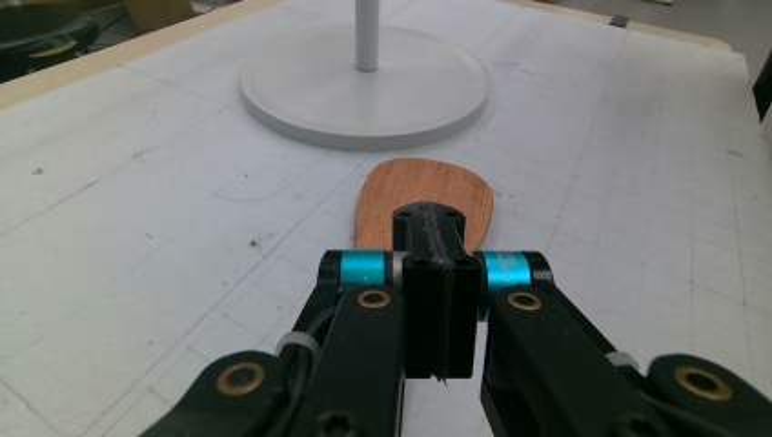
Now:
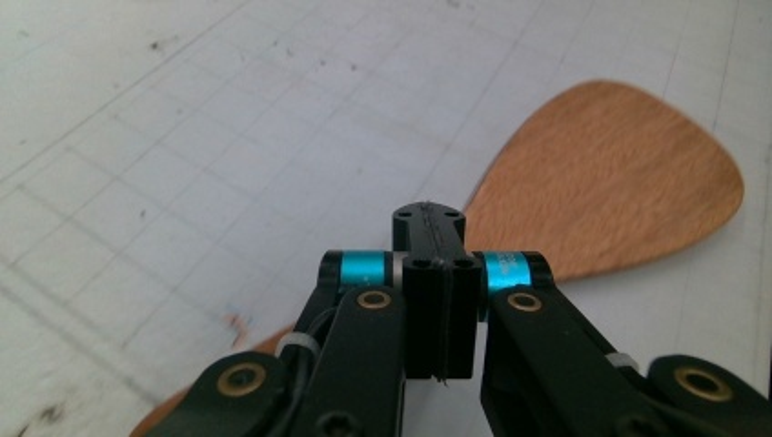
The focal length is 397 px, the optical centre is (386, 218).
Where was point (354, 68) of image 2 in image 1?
hidden
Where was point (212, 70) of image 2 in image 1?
[303, 265]
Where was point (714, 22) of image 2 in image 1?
[717, 202]
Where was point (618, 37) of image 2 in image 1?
[639, 219]
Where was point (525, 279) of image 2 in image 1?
on the gripper
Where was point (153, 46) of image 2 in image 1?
[252, 243]
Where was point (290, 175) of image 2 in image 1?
hidden
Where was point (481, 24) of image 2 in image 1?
[522, 212]
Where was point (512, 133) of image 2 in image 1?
hidden
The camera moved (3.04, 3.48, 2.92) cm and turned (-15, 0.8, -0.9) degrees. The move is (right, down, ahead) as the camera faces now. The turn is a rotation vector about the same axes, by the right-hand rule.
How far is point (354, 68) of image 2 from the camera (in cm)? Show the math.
In image 1: hidden, so can't triangulate
Estimated depth ≈ 17.7 cm
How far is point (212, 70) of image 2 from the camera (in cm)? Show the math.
In image 1: (303, 265)
Lens distortion: small
With the camera's turn undone = (303, 265) rotated by (15, -0.8, 0.9) degrees = (297, 159)
Shift in y = 159 − 70 = 89 px
Pixels from centre = 159 − 218 = -59 px
Depth = (focal length × move down − pixels from centre × move ahead) ÷ shift = (397 × 3.48 − (-59) × 2.92) ÷ 89 = (1381.56 − (-172.28)) ÷ 89 = 1553.84 ÷ 89 = 17.5 cm
